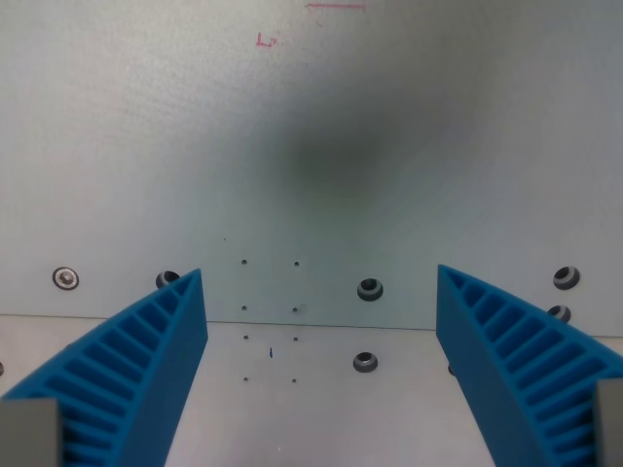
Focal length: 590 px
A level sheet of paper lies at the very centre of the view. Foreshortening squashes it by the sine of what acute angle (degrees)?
70
